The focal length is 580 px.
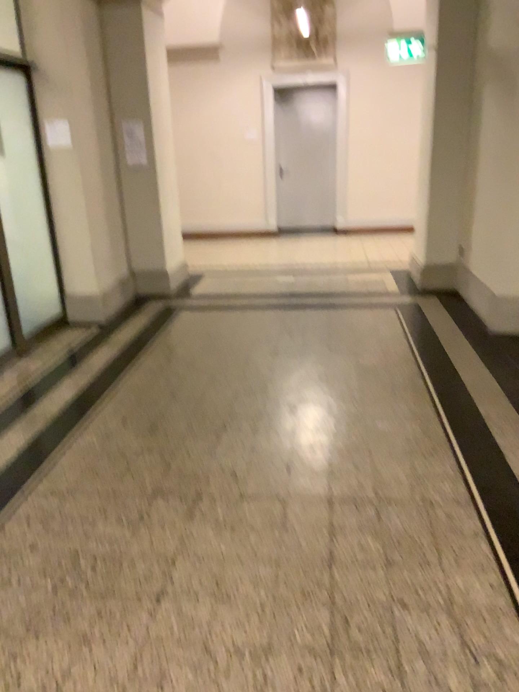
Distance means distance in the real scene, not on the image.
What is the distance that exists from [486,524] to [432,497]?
277 mm

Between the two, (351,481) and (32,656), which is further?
(351,481)

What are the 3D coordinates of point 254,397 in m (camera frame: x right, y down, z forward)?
(-0.03, 0.39, 3.79)

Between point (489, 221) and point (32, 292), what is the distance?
3.83 m

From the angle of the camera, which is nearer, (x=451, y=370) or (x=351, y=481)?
(x=351, y=481)

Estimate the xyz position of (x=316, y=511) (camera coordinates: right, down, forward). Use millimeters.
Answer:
(257, 766, 2559)

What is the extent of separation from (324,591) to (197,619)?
1.52 feet

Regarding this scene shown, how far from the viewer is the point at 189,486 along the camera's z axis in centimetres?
279

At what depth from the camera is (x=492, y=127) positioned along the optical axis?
478cm

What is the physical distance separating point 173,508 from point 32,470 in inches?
35.1

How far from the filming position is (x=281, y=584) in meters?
2.13

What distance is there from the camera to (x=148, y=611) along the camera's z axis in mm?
2029

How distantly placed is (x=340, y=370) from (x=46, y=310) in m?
2.52

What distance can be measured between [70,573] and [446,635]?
139 cm

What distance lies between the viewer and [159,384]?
4.09m

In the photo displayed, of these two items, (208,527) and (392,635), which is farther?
(208,527)

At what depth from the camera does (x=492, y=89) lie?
475cm

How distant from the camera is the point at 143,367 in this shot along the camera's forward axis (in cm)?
441

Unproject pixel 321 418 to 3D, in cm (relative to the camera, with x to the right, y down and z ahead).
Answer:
(38, 48, 343)

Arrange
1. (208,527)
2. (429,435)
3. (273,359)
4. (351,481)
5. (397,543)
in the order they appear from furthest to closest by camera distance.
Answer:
(273,359) > (429,435) > (351,481) > (208,527) > (397,543)

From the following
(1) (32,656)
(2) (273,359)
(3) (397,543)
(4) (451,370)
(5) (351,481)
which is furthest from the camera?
(2) (273,359)

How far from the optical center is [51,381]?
427 cm

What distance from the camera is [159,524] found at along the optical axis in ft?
8.24
